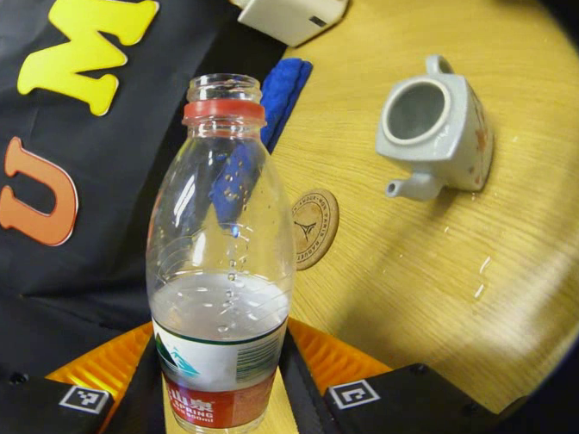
[request] What is the distance between the camera and the round coaster @ (314, 228)? Spell it out.
[reply] thirty-one centimetres
[request] What is the distance between the camera and the surface at (190, 188)? Spell it out.
[reply] eight centimetres
[request] What is the distance between the camera and the surface at (188, 41)? Spell it out.
[reply] forty-six centimetres
[request] What is the distance between the camera and the surface at (9, 201)? Spell it out.
[reply] forty-three centimetres
[request] What is the distance between the camera and the surface at (155, 233)? Spell it out.
[reply] nine centimetres
